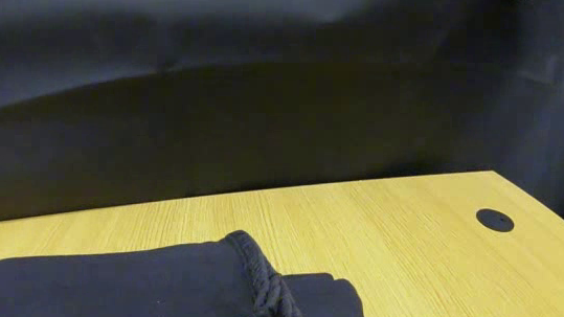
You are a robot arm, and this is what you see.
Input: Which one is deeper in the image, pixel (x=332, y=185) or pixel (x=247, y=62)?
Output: pixel (x=332, y=185)
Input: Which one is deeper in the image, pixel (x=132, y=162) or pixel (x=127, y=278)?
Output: pixel (x=132, y=162)
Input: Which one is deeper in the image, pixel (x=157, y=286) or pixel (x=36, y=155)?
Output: pixel (x=36, y=155)
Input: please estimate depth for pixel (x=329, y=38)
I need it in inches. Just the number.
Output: 13.9
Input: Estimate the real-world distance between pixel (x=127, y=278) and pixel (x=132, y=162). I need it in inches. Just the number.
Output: 7.0
